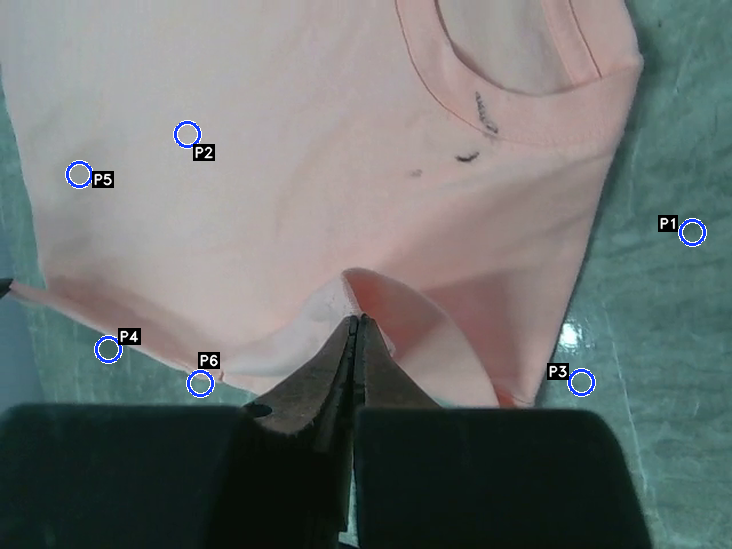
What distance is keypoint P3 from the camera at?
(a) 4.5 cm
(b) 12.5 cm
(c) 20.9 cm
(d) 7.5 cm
c
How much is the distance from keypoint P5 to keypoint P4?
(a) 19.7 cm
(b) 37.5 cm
a
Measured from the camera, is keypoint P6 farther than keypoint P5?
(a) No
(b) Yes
a
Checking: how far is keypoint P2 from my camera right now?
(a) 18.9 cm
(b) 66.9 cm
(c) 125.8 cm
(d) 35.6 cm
d
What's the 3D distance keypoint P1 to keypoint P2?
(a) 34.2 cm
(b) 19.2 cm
a
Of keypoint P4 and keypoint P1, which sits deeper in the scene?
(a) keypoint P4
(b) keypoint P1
a
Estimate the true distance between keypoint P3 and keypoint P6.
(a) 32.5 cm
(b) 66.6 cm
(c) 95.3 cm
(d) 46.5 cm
a
